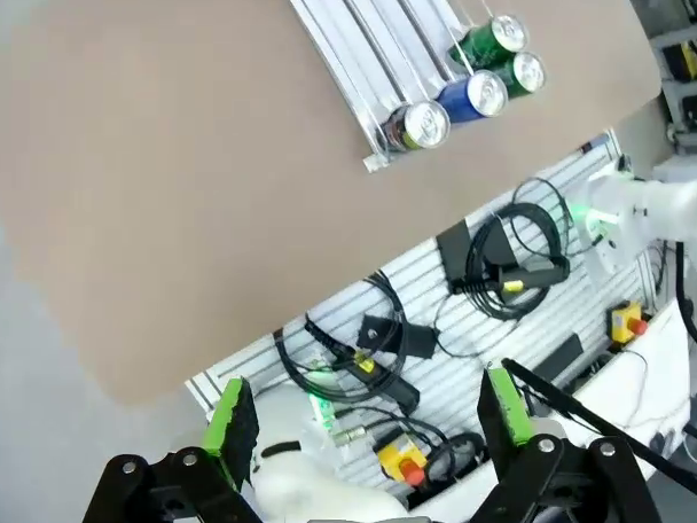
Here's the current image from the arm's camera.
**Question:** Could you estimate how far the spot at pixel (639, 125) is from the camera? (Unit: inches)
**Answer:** ~66.6 in

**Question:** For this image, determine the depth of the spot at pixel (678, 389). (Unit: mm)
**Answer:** ~889 mm

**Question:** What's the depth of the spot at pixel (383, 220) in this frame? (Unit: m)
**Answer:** ~0.561 m

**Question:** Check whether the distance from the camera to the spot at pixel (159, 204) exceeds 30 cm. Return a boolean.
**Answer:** true

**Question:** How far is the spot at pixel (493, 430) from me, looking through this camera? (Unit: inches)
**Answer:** ~4.6 in

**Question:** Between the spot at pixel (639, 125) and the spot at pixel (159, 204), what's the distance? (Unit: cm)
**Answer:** ~220.8 cm

